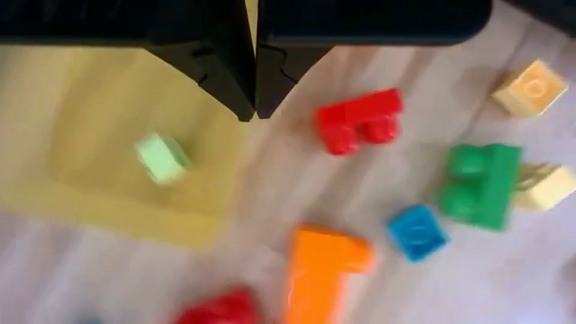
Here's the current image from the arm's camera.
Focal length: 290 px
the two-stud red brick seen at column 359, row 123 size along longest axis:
61 mm.
